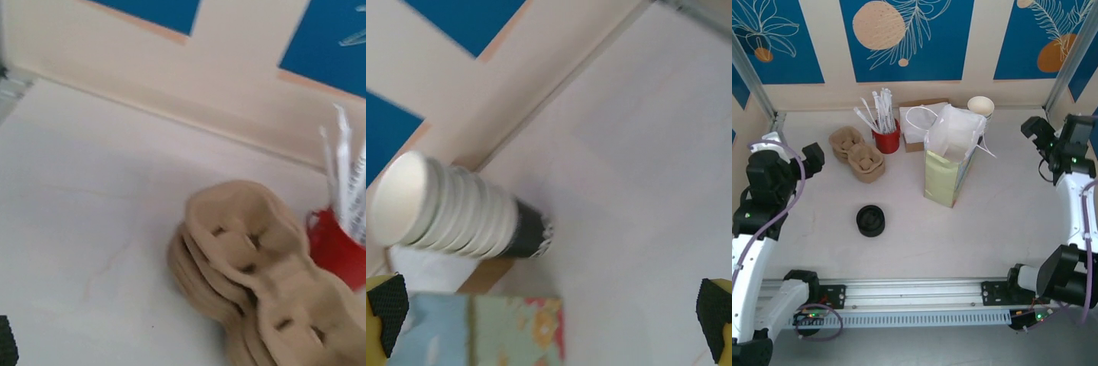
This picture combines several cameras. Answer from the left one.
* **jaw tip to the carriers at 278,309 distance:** 277 mm
